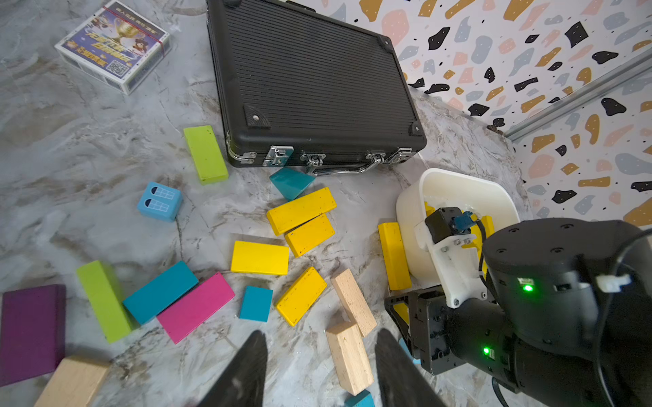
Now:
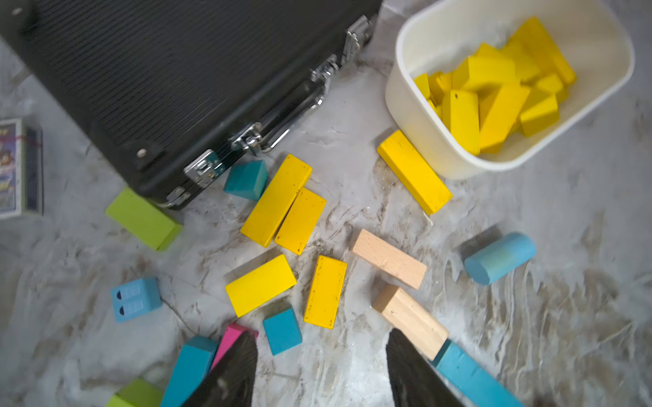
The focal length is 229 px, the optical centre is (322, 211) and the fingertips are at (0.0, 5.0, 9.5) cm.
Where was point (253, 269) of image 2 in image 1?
[261, 243]
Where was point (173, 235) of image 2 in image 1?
[218, 179]
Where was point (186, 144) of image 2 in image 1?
[283, 134]
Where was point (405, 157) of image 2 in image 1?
[394, 243]
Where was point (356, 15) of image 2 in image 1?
[408, 144]
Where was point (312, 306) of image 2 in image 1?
[288, 299]
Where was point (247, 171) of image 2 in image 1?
[299, 176]
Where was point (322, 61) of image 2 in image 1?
[377, 152]
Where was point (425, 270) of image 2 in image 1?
[375, 326]
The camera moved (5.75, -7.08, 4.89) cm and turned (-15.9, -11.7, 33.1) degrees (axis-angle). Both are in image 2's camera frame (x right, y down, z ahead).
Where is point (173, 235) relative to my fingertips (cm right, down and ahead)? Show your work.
Same point in image 1: (218, 179)
Lens distortion: small
With the camera's turn undone = (218, 179) rotated by (15.9, 11.7, -33.1) degrees = (247, 168)
Shift in x = 247 - 173 = 74 px
Pixels from centre = 247 - 322 = -75 px
Depth = (focal length · move right - pixels from centre · move ahead) / shift = (229 · 5.75 - (-75) · 4.89) / 74 = (1316.75 - (-366.75)) / 74 = 1683.5 / 74 = 22.8 cm
Right of the camera = (x - centre x) · depth / focal length = (173 - 322) · 22.8 / 229 = -14.8 cm
Down from the camera = (y - centre y) · depth / focal length = (235 - 211) · 22.8 / 229 = 2.4 cm
From the fingertips = (right, down, depth) - fingertips = (-14.8, 2.4, 22.8) - (0.0, 5.0, 9.5) = (-14.8, -2.6, 13.3) cm
Would closing now pinch that exact spot? no
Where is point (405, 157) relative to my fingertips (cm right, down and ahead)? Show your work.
Same point in image 1: (394, 243)
Lens distortion: small, but non-square pixels can throw off triangulation
Depth by eye ≈ 24.8 cm
Right of the camera ≈ 9.1 cm
Down from the camera ≈ -5.5 cm
From the fingertips = (right, down, depth) - fingertips = (9.1, -5.5, 24.8) - (0.0, 5.0, 9.5) = (9.1, -10.5, 15.3) cm
Would closing now pinch that exact spot? no
